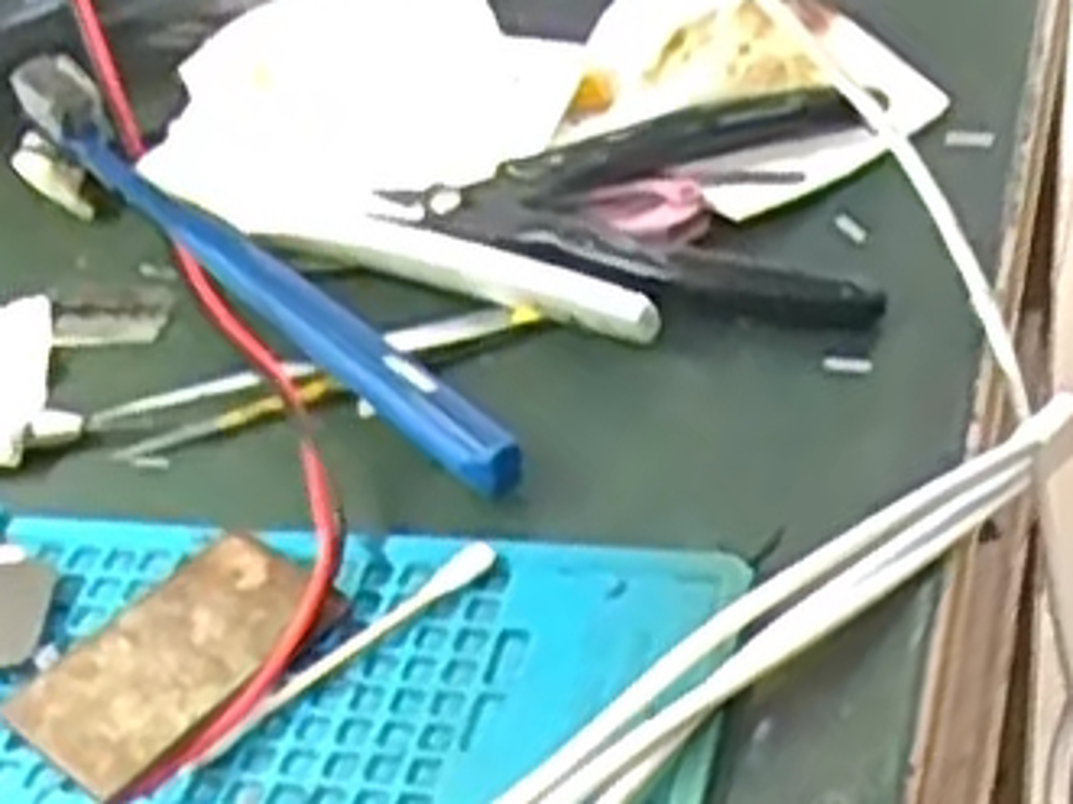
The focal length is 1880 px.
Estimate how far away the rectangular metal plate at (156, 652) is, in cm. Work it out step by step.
Opposite edges: (47, 764), (306, 565)
True size across the view ≈ 6.2 cm
Apparent size = √((306 − 47)² + (764 − 565)²) = 327 px
Depth = focal length × true size / apparent size = 1880 × 6.2 / 327 = 35.6 cm
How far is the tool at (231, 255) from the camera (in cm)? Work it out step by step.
Opposite edges: (17, 67), (512, 488)
True size across the view ≈ 14.7 cm
Apparent size = √((512 − 17)² + (488 − 67)²) = 650 px
Depth = focal length × true size / apparent size = 1880 × 14.7 / 650 = 42.5 cm
